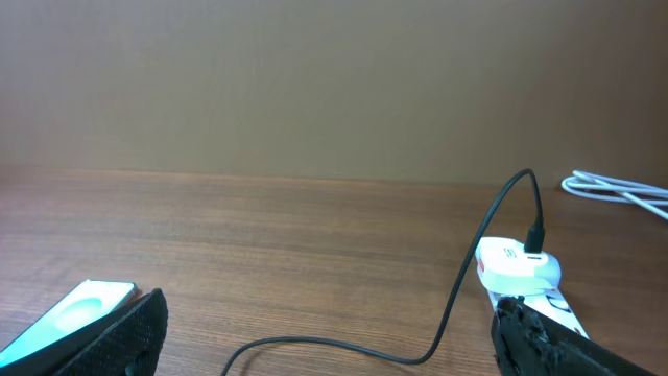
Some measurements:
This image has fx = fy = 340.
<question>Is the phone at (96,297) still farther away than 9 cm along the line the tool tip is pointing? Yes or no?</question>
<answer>Yes</answer>
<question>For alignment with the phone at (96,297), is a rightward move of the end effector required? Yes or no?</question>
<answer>No</answer>
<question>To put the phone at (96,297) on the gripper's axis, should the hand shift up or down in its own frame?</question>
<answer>Down</answer>
